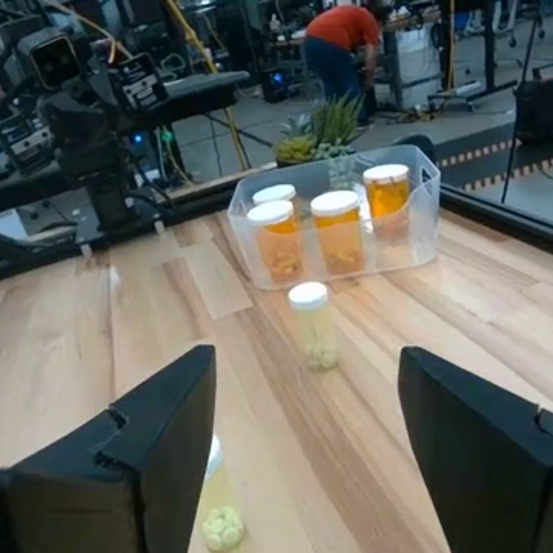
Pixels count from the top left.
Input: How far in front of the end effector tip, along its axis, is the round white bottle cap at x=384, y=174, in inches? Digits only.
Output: 17
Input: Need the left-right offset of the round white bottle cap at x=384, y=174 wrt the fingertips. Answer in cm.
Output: right by 11
